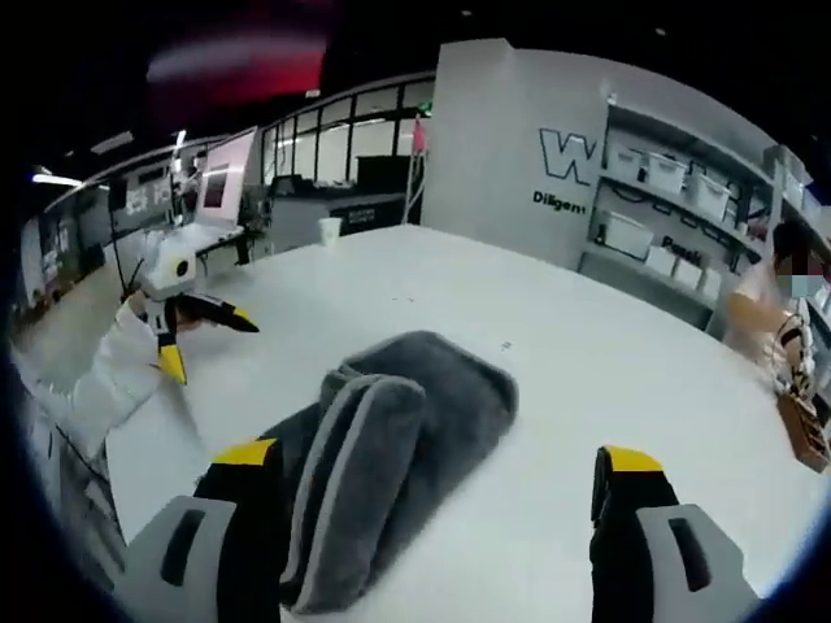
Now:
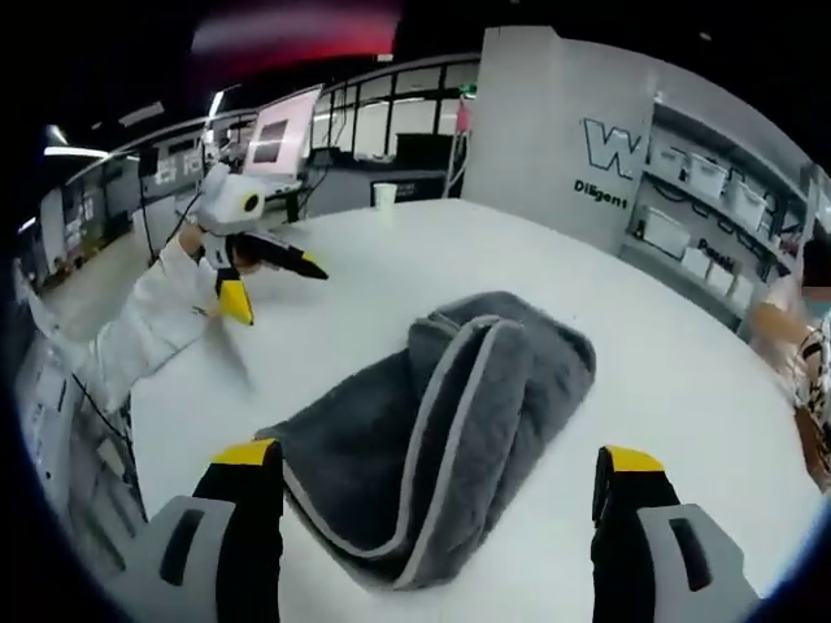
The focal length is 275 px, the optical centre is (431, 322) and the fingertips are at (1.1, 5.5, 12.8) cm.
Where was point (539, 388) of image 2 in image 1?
[439, 436]
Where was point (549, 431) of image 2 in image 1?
[448, 480]
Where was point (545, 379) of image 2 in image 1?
[448, 426]
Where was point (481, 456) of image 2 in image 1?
[358, 506]
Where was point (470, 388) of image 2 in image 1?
[347, 447]
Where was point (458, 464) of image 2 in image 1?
[336, 513]
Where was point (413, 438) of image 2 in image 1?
[302, 488]
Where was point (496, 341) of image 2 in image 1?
[375, 400]
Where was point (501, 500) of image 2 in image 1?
[393, 543]
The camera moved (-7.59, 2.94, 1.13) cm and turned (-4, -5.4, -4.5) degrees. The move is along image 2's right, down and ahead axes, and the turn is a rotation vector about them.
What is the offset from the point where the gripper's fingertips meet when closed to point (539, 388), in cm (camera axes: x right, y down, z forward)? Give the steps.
In image 1: (439, 436)
Lens distortion: too large to triangulate
Depth ≈ 23.2 cm
Right of the camera ≈ 9.8 cm
Down from the camera ≈ 6.0 cm
Offset = (right, down, depth) − fingertips = (9.8, 6.0, 23.2) − (1.1, 5.5, 12.8) = (8.7, 0.5, 10.4) cm
Between the fingers? no
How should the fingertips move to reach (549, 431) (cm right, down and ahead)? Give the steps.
In image 1: (448, 480)
Lens distortion: too large to triangulate
Depth ≈ 20.5 cm
Right of the camera ≈ 10.1 cm
Down from the camera ≈ 9.2 cm
Offset = (right, down, depth) − fingertips = (10.1, 9.2, 20.5) − (1.1, 5.5, 12.8) = (9.0, 3.7, 7.7) cm
Between the fingers? no
